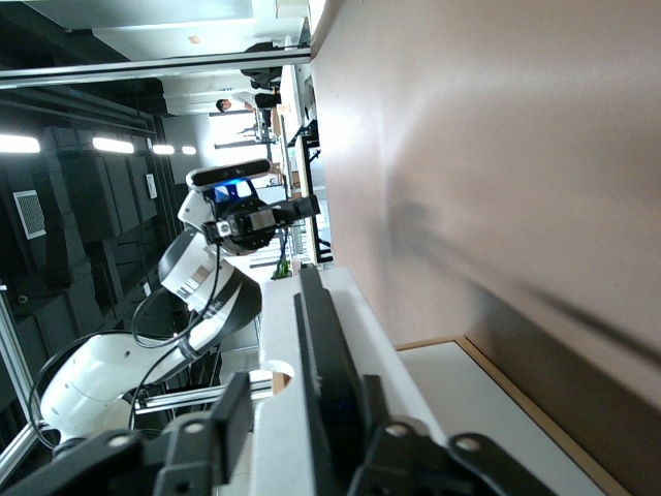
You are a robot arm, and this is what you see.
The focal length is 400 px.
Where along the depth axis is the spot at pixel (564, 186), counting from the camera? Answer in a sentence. Seen from the camera, the spot at pixel (564, 186) lies at a depth of 24.3 centimetres.
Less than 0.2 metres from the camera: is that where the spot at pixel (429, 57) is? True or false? False.
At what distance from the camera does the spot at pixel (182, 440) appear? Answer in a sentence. The depth of the spot at pixel (182, 440) is 11.0 centimetres.
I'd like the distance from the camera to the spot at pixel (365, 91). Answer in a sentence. Along the camera's viewing axis, the spot at pixel (365, 91) is 69.9 centimetres out.
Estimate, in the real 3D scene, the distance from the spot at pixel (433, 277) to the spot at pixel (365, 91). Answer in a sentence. The estimated distance from the spot at pixel (365, 91) to the spot at pixel (433, 277) is 37.2 centimetres.
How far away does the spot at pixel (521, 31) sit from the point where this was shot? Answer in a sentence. Measured from the camera, the spot at pixel (521, 31) is 26.2 centimetres away.
